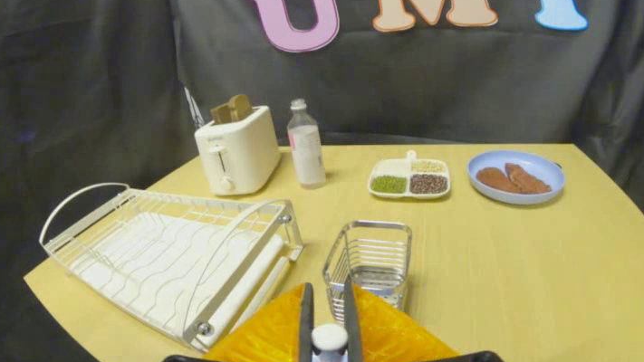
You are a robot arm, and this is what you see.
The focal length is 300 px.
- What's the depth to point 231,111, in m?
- 0.625m
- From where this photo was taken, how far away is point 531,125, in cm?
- 66.9cm
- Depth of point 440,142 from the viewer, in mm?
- 816mm
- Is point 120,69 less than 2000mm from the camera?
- Yep
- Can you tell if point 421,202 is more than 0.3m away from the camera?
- Yep
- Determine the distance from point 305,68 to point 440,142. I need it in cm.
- 48.3cm
